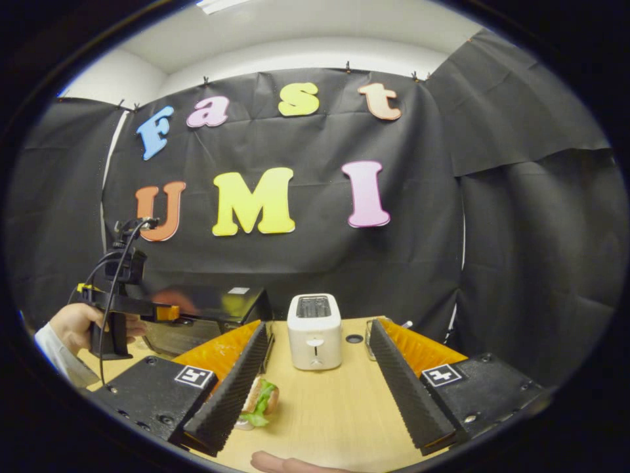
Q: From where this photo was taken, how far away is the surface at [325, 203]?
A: The camera is 798 mm from the surface at [325, 203].
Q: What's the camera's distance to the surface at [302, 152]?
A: It's roughly 808 mm from the lens.
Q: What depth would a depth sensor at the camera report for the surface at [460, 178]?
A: Close to 686 mm.
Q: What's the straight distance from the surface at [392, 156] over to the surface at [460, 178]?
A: My estimate is 313 mm.
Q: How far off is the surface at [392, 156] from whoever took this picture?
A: Maybe 763 mm.
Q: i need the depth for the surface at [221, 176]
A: 806 mm.
